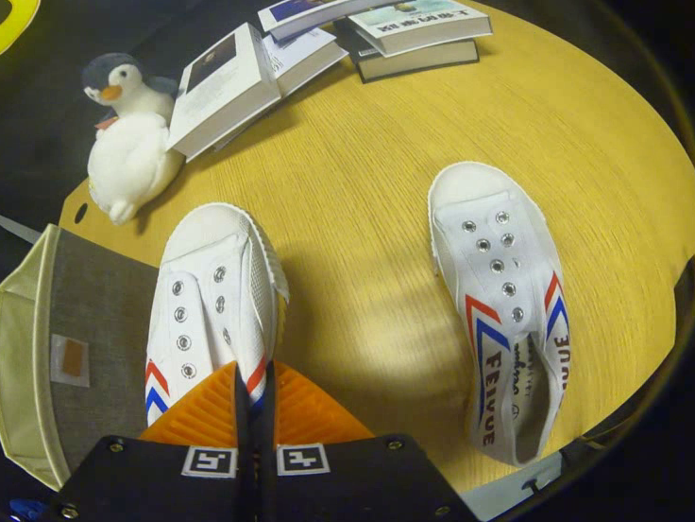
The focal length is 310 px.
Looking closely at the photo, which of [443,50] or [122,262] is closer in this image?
[122,262]

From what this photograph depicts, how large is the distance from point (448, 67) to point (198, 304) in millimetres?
400

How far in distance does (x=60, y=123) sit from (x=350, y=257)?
784mm

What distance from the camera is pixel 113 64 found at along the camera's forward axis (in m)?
0.265

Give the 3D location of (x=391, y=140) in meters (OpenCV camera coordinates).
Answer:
(0.052, -0.137, 0.294)

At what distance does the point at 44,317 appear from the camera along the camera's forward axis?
0.409ft

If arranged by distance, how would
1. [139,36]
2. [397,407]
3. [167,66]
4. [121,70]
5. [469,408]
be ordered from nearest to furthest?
[469,408] → [397,407] → [121,70] → [139,36] → [167,66]

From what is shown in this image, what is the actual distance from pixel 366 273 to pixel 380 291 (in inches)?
0.83

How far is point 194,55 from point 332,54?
40.6cm

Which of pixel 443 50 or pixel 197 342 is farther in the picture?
pixel 443 50

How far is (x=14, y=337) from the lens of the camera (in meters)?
0.190

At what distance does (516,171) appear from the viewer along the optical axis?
0.803 ft

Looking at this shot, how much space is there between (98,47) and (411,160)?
686mm

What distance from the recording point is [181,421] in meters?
0.083

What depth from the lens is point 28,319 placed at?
21.8 cm

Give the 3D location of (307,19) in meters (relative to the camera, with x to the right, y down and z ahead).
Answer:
(-0.020, -0.375, 0.299)

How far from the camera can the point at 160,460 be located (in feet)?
0.180

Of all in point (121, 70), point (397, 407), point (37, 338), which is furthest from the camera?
point (121, 70)

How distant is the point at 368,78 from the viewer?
0.328m

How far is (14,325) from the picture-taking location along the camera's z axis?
19.5 cm

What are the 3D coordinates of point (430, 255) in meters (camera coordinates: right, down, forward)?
(0.068, -0.004, 0.249)

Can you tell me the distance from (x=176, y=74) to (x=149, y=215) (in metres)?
0.427

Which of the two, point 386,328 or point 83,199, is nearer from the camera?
point 386,328
